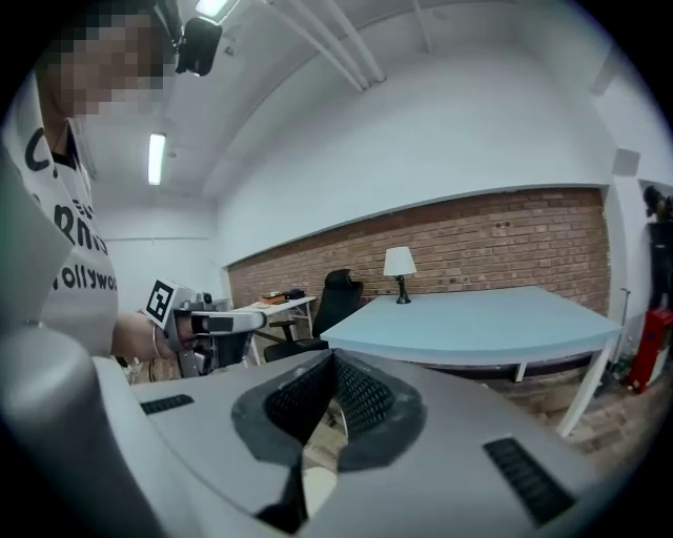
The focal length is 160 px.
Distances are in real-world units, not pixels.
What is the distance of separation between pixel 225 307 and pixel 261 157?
3057 mm

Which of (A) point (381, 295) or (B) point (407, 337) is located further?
(A) point (381, 295)

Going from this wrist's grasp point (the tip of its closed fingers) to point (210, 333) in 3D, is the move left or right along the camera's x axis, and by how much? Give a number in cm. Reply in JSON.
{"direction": "left", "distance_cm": 16.6}

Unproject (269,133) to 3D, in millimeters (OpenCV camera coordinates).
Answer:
(-944, -1967, 1758)

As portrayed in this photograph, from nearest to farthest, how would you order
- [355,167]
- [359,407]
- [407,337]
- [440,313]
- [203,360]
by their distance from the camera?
[359,407] < [203,360] < [407,337] < [440,313] < [355,167]

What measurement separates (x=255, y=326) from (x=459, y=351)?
0.541m

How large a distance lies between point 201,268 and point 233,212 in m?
1.466

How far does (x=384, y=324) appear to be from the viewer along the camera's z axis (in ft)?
2.310

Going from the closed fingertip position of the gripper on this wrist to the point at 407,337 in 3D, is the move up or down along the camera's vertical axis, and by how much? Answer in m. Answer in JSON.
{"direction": "down", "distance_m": 0.193}

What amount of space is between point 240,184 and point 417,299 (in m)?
3.155

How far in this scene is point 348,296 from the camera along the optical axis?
1.262 m

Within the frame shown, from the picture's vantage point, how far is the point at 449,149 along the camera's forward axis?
0.804 meters

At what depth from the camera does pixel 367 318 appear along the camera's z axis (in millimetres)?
817

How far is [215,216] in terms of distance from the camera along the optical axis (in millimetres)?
3111

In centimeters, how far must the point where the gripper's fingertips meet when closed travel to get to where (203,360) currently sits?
20.1

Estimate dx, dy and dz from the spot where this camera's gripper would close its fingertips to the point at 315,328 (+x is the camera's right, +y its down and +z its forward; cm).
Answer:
(-17.2, 46.3, 127.6)

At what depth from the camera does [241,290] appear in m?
2.843

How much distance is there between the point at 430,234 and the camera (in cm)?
107.0

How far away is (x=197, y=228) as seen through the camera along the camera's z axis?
280.0 cm

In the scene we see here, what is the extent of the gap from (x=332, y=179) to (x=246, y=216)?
1.684 metres

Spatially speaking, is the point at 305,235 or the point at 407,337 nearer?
the point at 407,337

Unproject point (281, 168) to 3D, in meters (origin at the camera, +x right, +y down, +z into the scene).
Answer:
(-0.681, -1.284, 1.730)

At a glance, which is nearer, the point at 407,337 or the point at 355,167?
the point at 407,337

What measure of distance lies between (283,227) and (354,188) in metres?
0.970

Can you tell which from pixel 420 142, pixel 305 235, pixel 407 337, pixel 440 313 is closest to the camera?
pixel 407 337

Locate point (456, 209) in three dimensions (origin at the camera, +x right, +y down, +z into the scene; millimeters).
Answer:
(872, -445, 942)

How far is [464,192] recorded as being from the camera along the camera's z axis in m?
0.809
